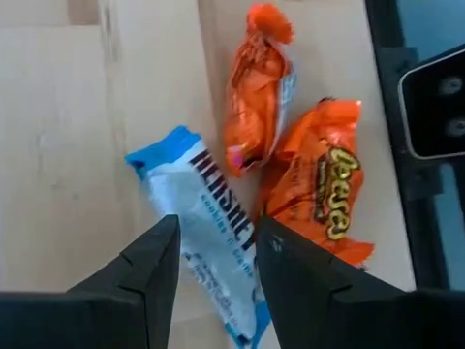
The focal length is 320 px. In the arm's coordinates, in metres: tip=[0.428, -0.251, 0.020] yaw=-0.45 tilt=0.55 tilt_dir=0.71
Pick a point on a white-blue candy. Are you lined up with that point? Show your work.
White-blue candy: at (209, 243)
Going straight down, the gripper lands at: (214, 231)
Error right in the image ≈ -0.002 m
Error up in the image ≈ -0.005 m
Image right, in the arm's axes = (cos(yaw), sin(yaw)) = (cos(-0.45), sin(-0.45)) = (0.900, -0.435)
Image up, in the arm's axes = (-sin(yaw), cos(yaw)) = (0.435, 0.900)
Move = error right · image right + error up · image up = -0.002 · (0.900, -0.435) + (-0.005) · (0.435, 0.900) = (-0.004, -0.004) m
Goal = tip + move = (0.428, -0.251) + (-0.004, -0.004) = (0.424, -0.255) m
Distance to move = √((-0.004)² + (-0.004)²) = 0.006 m
Lined up (within 0.02 m)? 0.006 < 0.02, so yes
